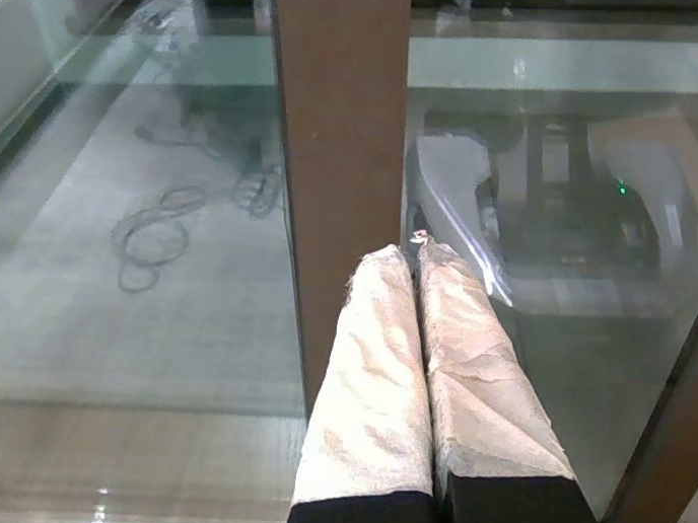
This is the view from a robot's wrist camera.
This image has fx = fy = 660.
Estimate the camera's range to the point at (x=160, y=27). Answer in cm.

45.1 cm from the camera.

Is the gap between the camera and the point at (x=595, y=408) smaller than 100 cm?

Yes

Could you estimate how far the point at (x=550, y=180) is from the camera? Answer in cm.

It's roughly 54.8 cm from the lens.

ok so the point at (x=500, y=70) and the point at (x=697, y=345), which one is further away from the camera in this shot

The point at (x=697, y=345) is the more distant one.

